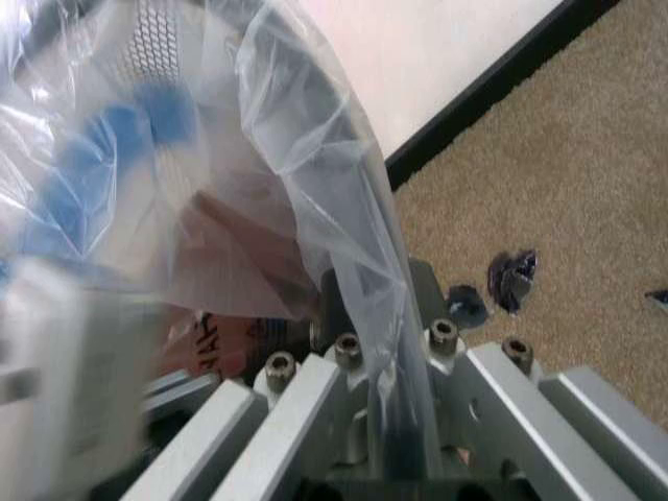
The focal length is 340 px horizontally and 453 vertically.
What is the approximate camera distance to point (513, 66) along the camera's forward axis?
44.5cm

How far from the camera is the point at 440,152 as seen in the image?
1.659ft

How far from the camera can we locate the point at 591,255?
0.36 meters

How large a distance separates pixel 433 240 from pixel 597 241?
18.3cm

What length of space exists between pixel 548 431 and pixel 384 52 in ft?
1.28

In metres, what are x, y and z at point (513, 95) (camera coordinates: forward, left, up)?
(0.466, -0.252, 0.164)

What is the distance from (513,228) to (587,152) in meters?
0.10

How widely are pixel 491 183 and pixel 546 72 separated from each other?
0.13m

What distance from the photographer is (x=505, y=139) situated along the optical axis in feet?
1.50

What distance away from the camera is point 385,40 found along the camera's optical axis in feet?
1.27

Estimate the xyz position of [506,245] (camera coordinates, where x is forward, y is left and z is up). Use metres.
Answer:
(0.417, -0.217, 0.007)

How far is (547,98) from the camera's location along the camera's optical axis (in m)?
0.44

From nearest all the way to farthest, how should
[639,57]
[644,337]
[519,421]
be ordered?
1. [519,421]
2. [644,337]
3. [639,57]

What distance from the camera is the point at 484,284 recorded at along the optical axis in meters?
0.42

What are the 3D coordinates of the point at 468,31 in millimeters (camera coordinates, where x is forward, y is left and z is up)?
(406, -165, 200)

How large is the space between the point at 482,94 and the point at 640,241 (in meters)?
0.22

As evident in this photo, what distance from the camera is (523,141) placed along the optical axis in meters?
0.44

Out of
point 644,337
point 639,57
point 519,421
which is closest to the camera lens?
point 519,421

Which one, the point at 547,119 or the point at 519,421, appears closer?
the point at 519,421

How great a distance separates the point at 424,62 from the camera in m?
0.42

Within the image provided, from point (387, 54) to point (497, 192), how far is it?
0.642 feet

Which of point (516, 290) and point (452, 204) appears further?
point (452, 204)
